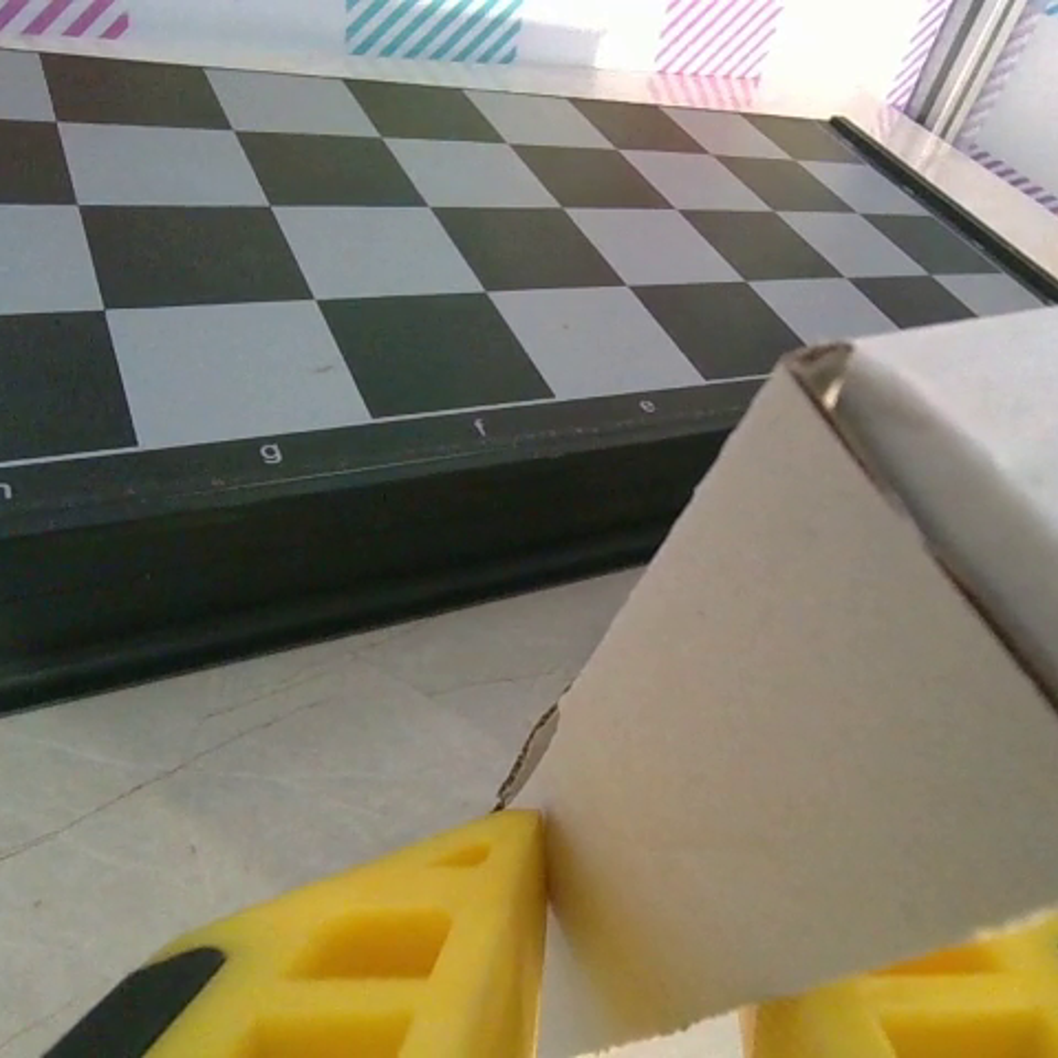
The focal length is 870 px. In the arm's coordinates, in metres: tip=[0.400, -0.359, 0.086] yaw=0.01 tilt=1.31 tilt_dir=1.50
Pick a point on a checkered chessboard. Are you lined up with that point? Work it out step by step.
Checkered chessboard: at (190, 254)
Spot straight below the gripper: (638, 859)
Offset right in the image ≈ -0.094 m
Offset up in the image ≈ 0.131 m
Image right, in the arm's axes = (cos(yaw), sin(yaw)) = (cos(0.01), sin(0.01)) = (1.000, 0.010)
Image up, in the arm's axes = (-sin(yaw), cos(yaw)) = (-0.010, 1.000)
Move = offset right × image right + offset up × image up = -0.094 × (1.000, 0.010) + 0.131 × (-0.010, 1.000) = (-0.095, 0.130) m
Target = tip + move = (0.400, -0.359) + (-0.095, 0.130) = (0.305, -0.229) m
Distance to move = √((-0.095)² + 0.130²) = 0.161 m
Lined up (within 0.02 m)? 0.161 ≥ 0.02, so no
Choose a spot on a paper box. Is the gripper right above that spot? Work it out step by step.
Paper box: at (992, 605)
Spot straight below the gripper: (638, 859)
Offset right in the image ≈ -0.001 m
Offset up in the image ≈ -0.018 m (measured parallel to the ground, though from here the point appears above the landing spot)
Image right, in the arm's axes = (cos(yaw), sin(yaw)) = (cos(0.01), sin(0.01)) = (1.000, 0.010)
Image up, in the arm's axes = (-sin(yaw), cos(yaw)) = (-0.010, 1.000)
Move = offset right × image right + offset up × image up = -0.001 × (1.000, 0.010) + (-0.018) × (-0.010, 1.000) = (-0.001, -0.018) m
Target = tip + move = (0.400, -0.359) + (-0.001, -0.018) = (0.399, -0.377) m
Distance to move = √((-0.001)² + (-0.018)²) = 0.018 m
Lined up (within 0.02 m)? 0.018 < 0.02, so yes
